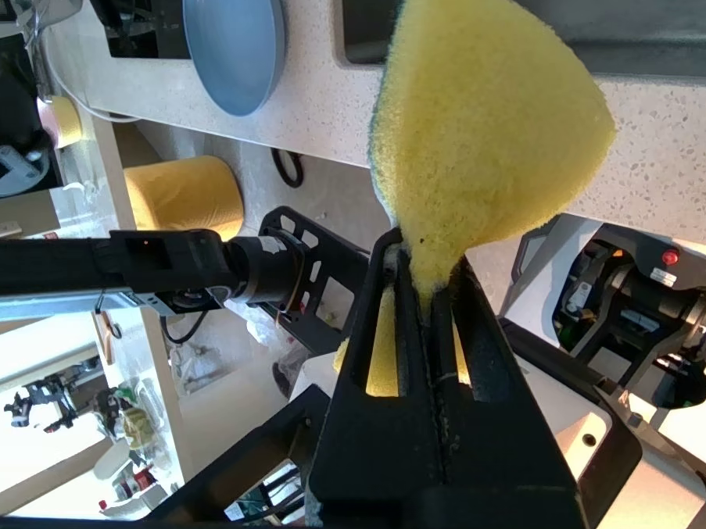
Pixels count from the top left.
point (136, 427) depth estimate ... 65.0 in
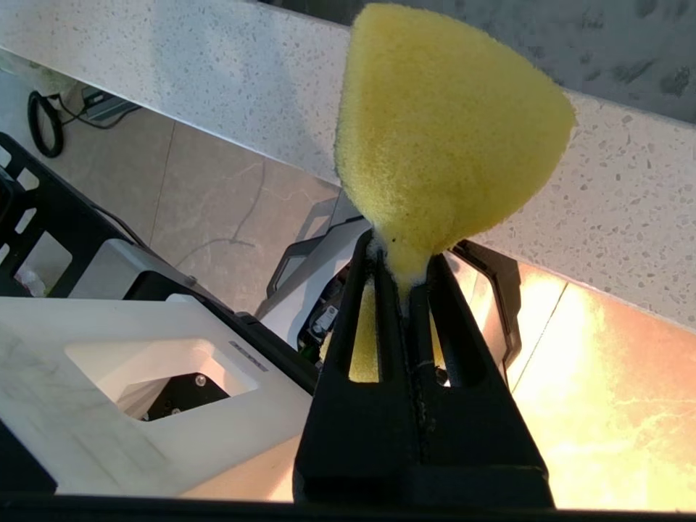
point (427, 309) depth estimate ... 3.8 in
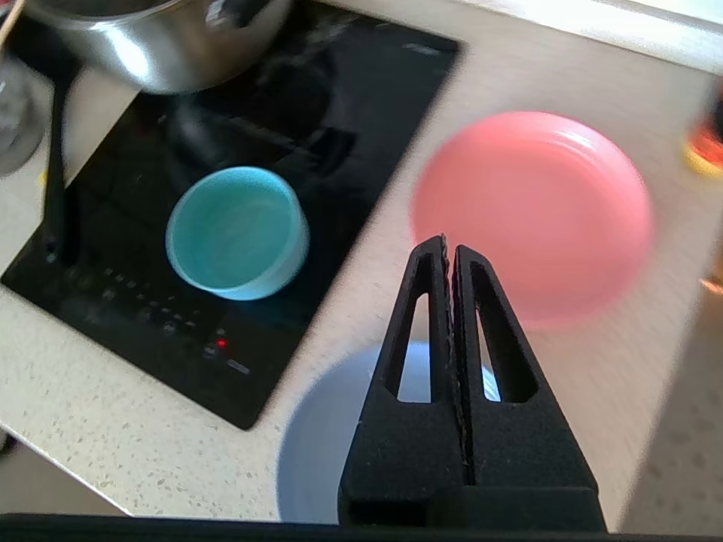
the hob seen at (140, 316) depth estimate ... 18.9 in
